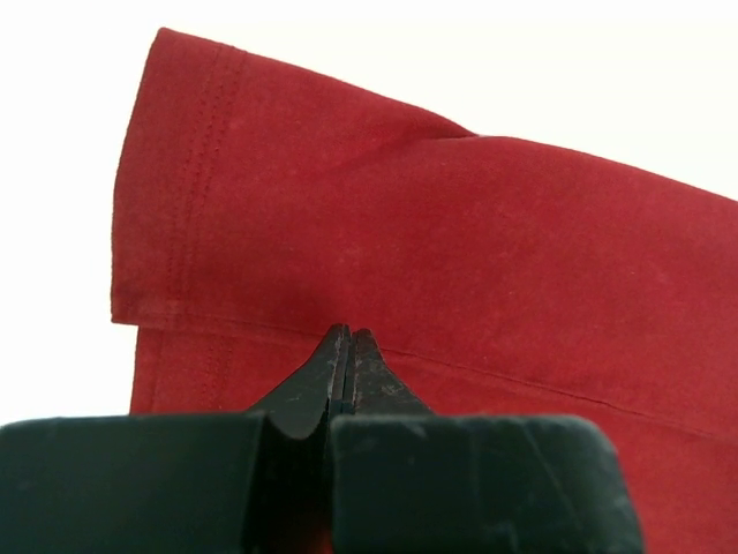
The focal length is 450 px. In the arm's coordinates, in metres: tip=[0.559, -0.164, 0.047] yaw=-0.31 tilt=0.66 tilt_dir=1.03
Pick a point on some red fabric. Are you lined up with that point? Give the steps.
Red fabric: at (526, 277)
Spot straight below the gripper: (348, 315)
Error right in the picture ~ 0.069 m
Error up in the picture ~ 0.012 m
Picture right, in the arm's axes = (cos(yaw), sin(yaw)) = (cos(-0.31), sin(-0.31)) = (0.952, -0.305)
Picture up, in the arm's axes = (-sin(yaw), cos(yaw)) = (0.305, 0.952)
Move = error right * picture right + error up * picture up = 0.069 * (0.952, -0.305) + 0.012 * (0.305, 0.952) = (0.069, -0.010) m
Target = tip + move = (0.559, -0.164) + (0.069, -0.010) = (0.628, -0.174) m
Length of the move = sqrt(0.069**2 + (-0.010)**2) = 0.070 m
Lined up (within 0.02 m)? 0.070 >= 0.02, so no
